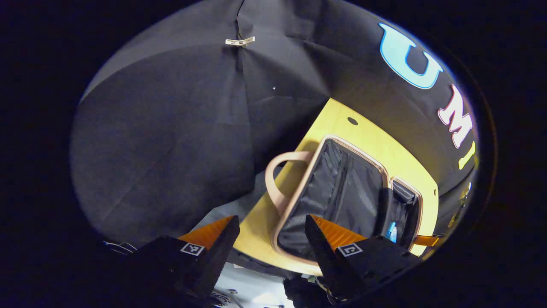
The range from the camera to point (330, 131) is 44.2 centimeters.
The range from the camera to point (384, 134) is 51.9 centimeters.
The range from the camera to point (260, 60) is 38.0 centimeters.
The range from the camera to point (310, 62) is 43.7 centimeters.
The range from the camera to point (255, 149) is 71.9 centimeters.
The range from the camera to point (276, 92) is 54.7 centimeters.
